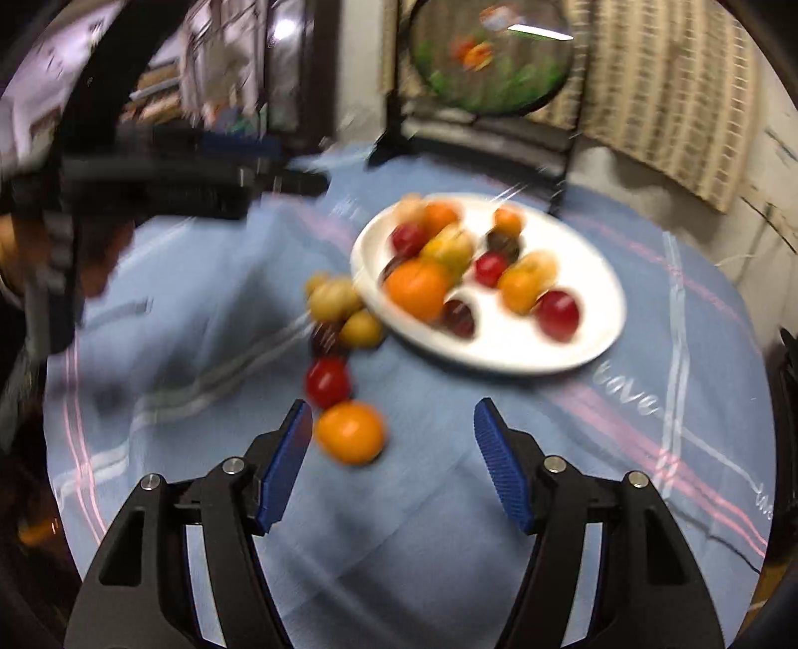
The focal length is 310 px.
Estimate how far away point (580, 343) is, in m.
0.21
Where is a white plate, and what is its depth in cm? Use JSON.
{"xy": [508, 343], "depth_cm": 22.3}
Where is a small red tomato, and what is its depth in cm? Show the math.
Position in the image: (328, 386)
Edges: (305, 389), (348, 376)
Size in the image = sqrt((348 - 305)**2 + (389 - 376)**2) = 45 px
Physical size ~ 2.7 cm
Depth = focal length * physical size / size in the image = 310 * 2.7 / 45 = 18.6 cm
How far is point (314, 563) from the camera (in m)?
0.12
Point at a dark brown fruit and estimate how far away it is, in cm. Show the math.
Position in the image: (458, 318)
Edges: (458, 300), (458, 337)
Size in the image = 337 - 300 = 37 px
Physical size ~ 2.5 cm
Depth = focal length * physical size / size in the image = 310 * 2.5 / 37 = 20.9 cm
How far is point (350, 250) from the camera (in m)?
0.31
